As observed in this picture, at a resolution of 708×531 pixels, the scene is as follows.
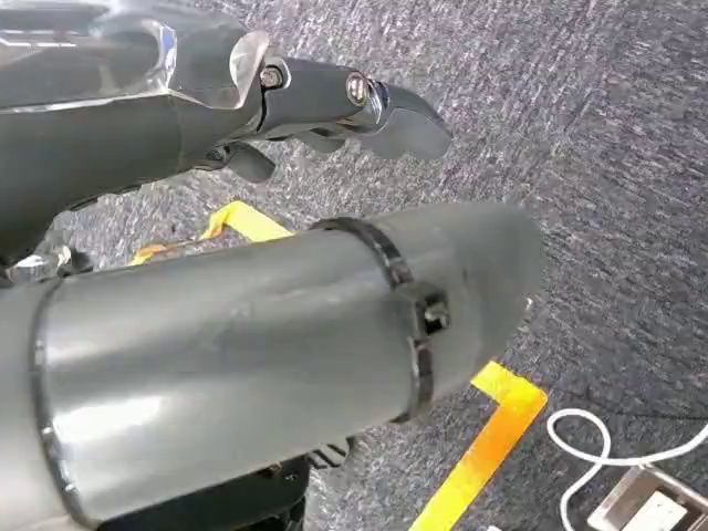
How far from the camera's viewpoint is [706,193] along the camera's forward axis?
56.0cm

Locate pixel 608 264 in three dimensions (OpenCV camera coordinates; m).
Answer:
(0.309, -0.001, 0.598)

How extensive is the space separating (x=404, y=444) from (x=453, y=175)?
0.396 metres

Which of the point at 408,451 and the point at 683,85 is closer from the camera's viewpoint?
the point at 683,85

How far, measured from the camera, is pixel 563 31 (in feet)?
1.953

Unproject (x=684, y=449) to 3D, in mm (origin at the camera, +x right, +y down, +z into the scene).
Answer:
(362, 203, 543)

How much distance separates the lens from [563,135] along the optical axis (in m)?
0.604

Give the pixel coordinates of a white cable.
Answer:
[685, 449]

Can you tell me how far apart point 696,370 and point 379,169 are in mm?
458

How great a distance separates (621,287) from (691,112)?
0.690 feet

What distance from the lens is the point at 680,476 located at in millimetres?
593

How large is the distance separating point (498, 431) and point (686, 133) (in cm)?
43.0

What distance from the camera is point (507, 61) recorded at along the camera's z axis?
0.619m

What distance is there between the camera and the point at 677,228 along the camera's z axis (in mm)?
572

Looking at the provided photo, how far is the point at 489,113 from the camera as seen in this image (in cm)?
63.1

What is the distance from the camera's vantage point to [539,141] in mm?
614
